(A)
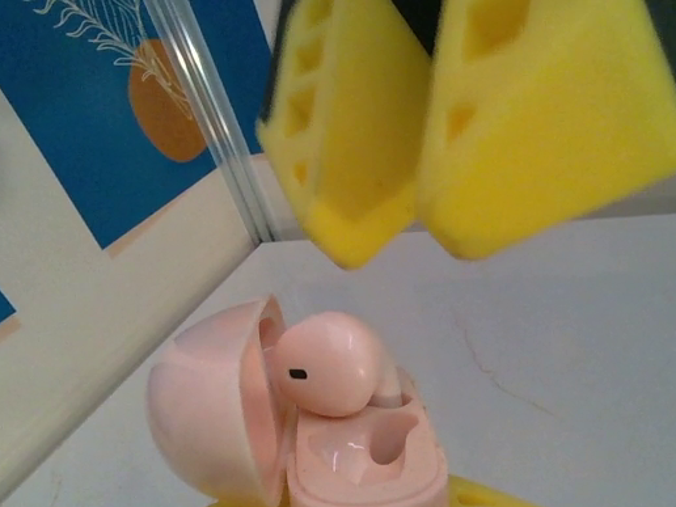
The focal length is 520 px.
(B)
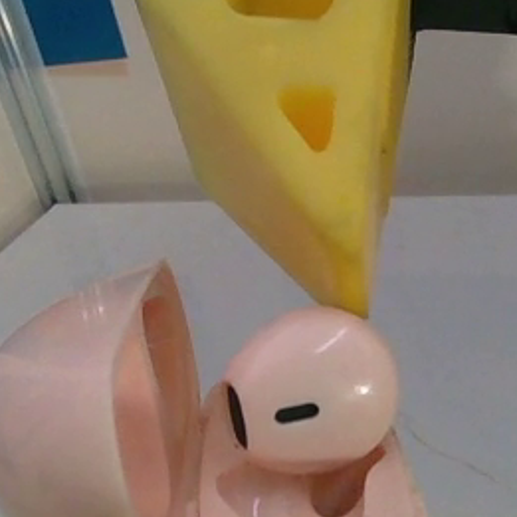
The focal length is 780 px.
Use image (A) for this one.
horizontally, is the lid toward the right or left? left
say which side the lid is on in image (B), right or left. left
